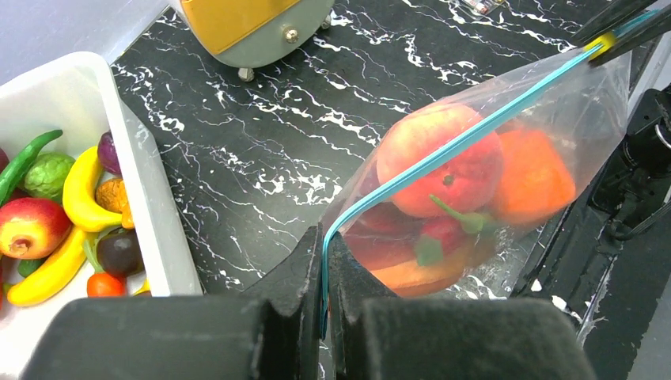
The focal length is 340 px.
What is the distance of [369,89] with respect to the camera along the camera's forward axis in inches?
20.14

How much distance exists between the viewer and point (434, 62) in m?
0.517

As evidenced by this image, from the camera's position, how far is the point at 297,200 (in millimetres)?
462

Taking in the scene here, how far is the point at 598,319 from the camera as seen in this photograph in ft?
1.228

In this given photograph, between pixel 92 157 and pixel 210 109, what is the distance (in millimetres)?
176

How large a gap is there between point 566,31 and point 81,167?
2.388 feet

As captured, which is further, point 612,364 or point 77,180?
point 77,180

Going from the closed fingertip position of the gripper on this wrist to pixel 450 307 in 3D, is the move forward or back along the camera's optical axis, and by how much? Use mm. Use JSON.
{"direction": "back", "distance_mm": 116}

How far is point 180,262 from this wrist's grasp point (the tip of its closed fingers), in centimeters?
29.2

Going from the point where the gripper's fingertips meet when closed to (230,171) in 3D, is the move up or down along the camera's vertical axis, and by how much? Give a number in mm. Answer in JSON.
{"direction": "up", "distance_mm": 50}

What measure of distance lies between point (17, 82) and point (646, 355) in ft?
2.507

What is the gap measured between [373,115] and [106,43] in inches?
18.73

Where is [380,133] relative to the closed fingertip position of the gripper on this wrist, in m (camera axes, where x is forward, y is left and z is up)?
(0.335, -0.074, 0.103)

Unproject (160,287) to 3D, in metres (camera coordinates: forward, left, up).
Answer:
(0.291, 0.145, -0.081)

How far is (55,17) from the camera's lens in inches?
19.84

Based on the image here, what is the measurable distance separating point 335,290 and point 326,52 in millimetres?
523

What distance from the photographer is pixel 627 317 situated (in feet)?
1.226

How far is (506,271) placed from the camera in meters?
0.405

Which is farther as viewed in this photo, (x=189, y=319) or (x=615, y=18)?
(x=615, y=18)

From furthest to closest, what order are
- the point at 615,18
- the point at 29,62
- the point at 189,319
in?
the point at 29,62 → the point at 615,18 → the point at 189,319

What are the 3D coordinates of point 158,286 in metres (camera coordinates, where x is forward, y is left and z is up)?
(0.292, 0.147, -0.080)

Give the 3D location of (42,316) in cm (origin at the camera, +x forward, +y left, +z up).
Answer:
(43.1, 36.7, -15.7)

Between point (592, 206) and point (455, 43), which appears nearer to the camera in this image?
point (592, 206)

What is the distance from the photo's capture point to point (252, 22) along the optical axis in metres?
0.434

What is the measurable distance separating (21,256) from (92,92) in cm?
21.1

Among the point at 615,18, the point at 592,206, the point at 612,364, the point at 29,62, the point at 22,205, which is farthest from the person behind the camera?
the point at 29,62

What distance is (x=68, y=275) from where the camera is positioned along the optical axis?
43.2 cm
